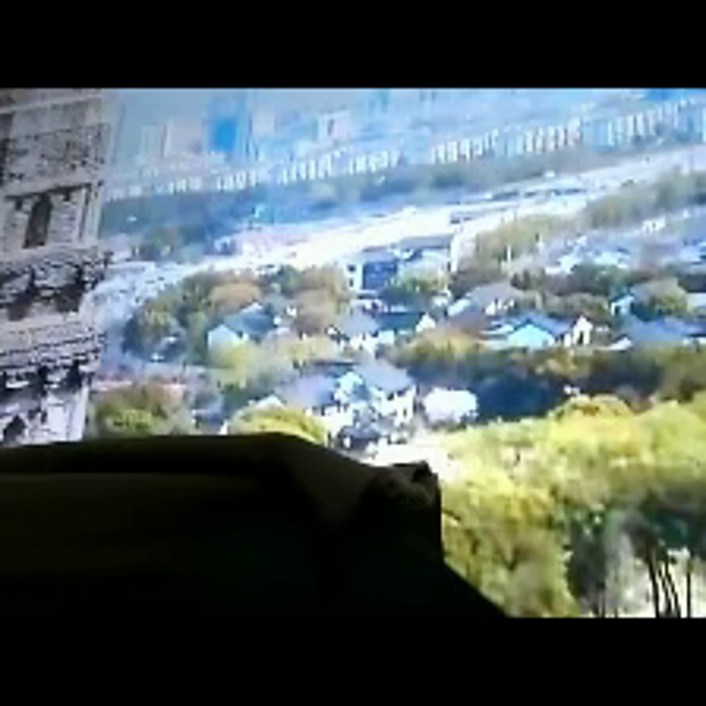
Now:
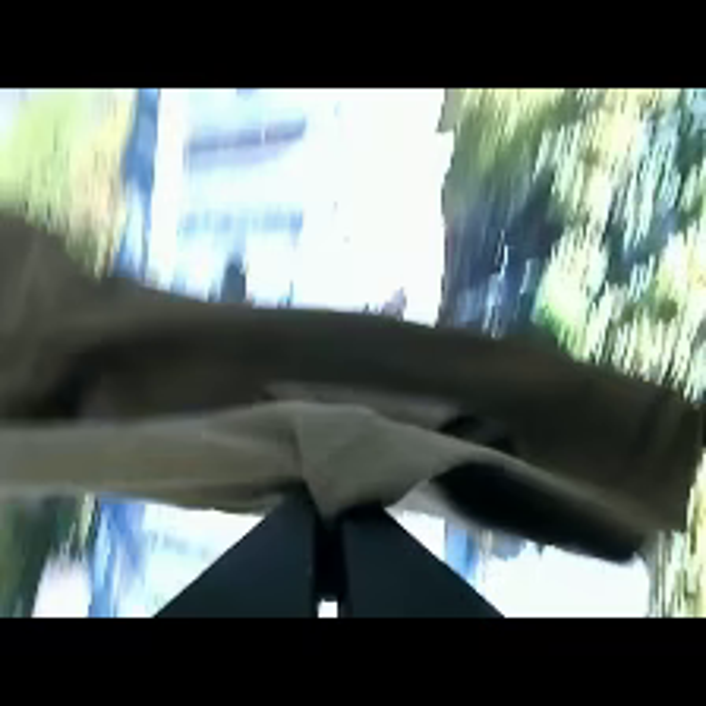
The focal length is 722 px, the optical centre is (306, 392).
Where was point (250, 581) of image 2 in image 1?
on the gripper
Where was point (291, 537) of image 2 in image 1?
on the gripper
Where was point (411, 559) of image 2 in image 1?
on the gripper
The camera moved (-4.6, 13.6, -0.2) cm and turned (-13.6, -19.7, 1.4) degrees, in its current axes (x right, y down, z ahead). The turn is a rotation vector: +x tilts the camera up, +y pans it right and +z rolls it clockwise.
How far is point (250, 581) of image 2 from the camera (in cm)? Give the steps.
Same point in image 1: it moves with the camera, so can't triangulate
Estimated depth ~ 11.1 cm
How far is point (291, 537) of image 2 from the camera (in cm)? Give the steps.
Same point in image 1: it moves with the camera, so can't triangulate
Estimated depth ~ 12.8 cm
